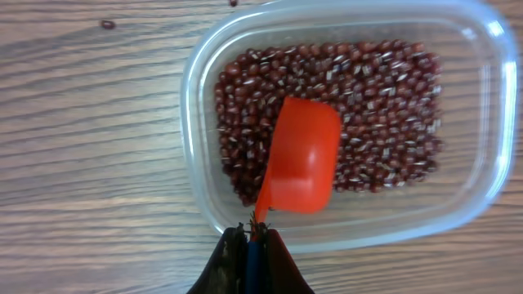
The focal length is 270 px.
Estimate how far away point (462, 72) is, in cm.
19.8
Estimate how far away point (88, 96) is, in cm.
17.8
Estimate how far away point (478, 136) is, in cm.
20.9
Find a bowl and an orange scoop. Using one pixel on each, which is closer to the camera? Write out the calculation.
Bowl: pixel (463, 32), depth ≈ 19.3 cm
Orange scoop: pixel (297, 187), depth ≈ 12.8 cm
Compare the depths: 12.8 < 19.3
Answer: orange scoop
